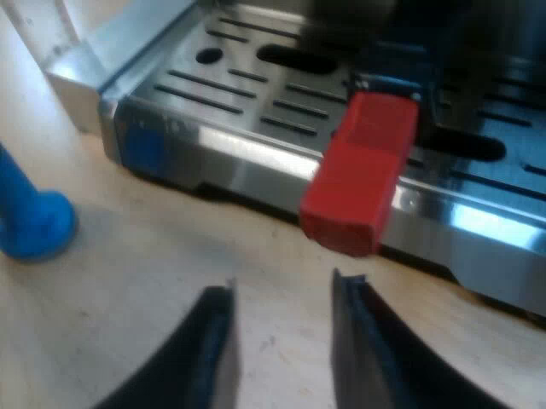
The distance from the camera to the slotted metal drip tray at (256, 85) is 0.324 m.
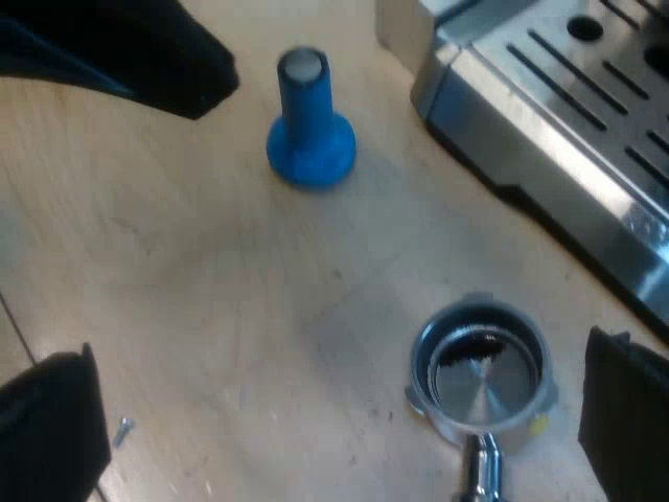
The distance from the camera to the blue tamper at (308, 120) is 0.322 m.
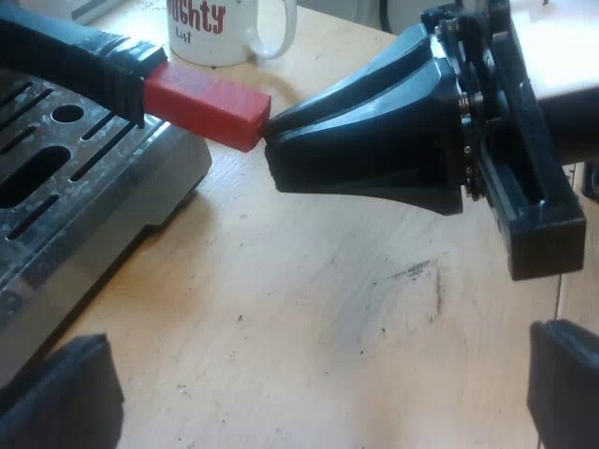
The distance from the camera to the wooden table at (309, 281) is 0.355 m.
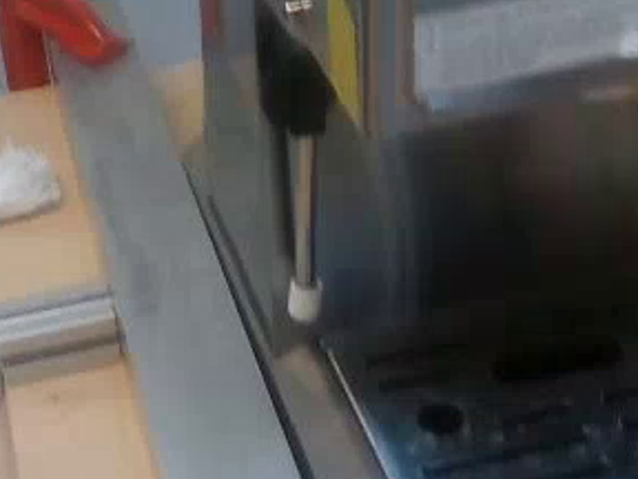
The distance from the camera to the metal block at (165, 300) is 0.587 m.
